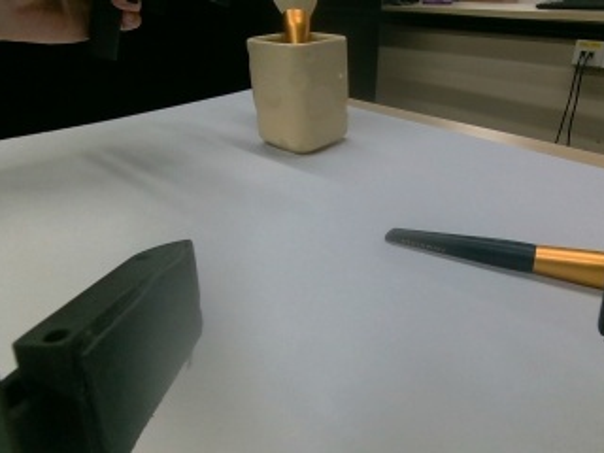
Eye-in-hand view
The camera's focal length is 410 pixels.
The cream square cup — how wide is it in reality?
10 cm
I'd like the distance from the camera to the copper ferrule at pixel (578, 267).
24 cm
Report the depth value at the cream square cup.
39 cm
